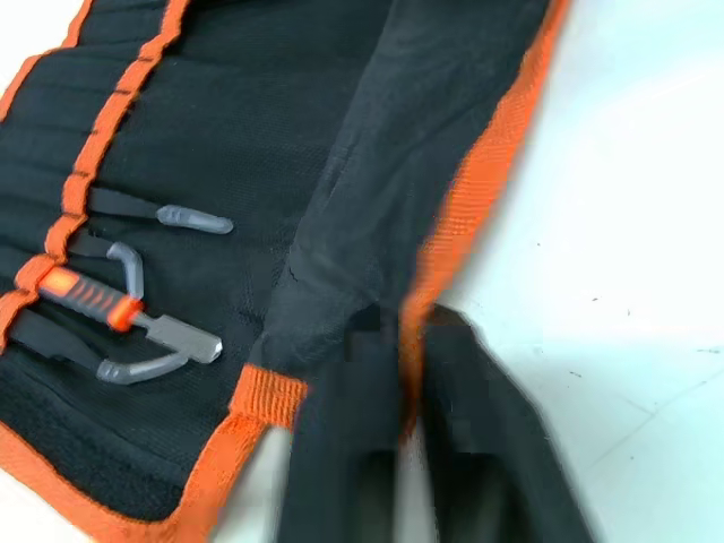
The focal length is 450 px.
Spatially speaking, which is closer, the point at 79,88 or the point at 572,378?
the point at 572,378

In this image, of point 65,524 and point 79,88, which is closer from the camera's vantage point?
point 65,524

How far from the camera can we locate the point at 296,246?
0.118 meters

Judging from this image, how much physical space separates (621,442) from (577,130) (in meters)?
0.072

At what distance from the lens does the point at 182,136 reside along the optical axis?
14.7 centimetres

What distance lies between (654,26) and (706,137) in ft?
0.112

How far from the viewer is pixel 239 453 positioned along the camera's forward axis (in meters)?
0.102

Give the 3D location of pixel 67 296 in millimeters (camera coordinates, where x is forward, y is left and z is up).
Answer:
(132, 88, -8)

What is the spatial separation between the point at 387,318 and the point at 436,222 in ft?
0.089

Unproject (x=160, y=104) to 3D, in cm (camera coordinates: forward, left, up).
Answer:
(15.6, 7.1, 5.8)

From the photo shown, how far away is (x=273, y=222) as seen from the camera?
127 mm

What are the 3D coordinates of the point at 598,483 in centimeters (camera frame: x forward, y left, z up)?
(8.3, -4.5, -4.0)

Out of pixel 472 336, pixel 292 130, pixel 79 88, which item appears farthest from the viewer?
pixel 79 88

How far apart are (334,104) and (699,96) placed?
0.093 metres

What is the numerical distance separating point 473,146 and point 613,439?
0.231 feet

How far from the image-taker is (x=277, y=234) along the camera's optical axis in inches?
4.91

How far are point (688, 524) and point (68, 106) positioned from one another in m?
0.220

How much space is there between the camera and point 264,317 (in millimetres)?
116

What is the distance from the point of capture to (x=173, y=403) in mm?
116

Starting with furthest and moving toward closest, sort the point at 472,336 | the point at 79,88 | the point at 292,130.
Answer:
the point at 79,88 > the point at 292,130 > the point at 472,336

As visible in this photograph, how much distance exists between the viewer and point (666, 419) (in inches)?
3.24

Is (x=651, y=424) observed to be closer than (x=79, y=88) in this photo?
Yes

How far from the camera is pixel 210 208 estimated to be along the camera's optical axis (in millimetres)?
135
